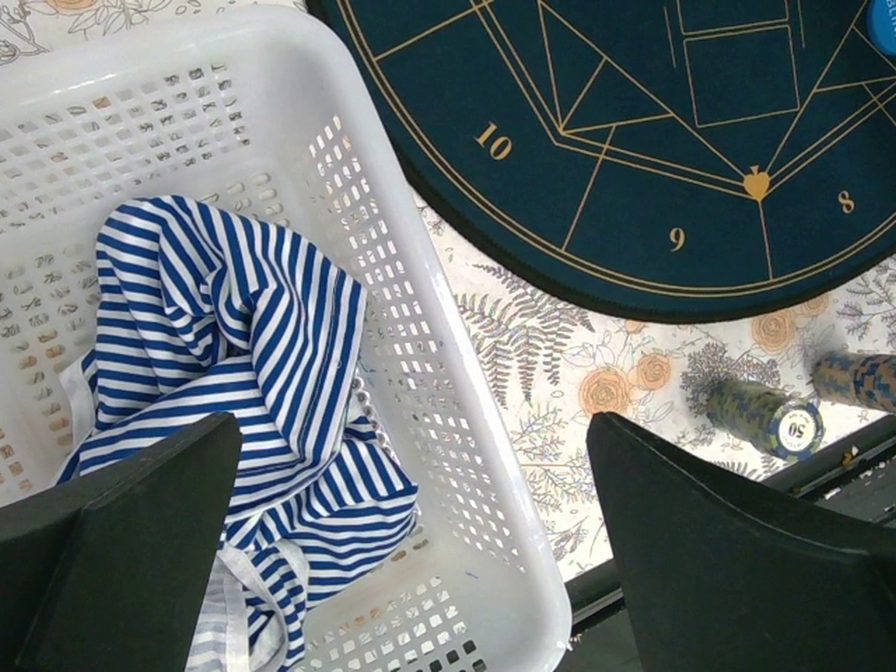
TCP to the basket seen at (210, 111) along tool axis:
19 centimeters
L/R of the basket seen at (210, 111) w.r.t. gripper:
left
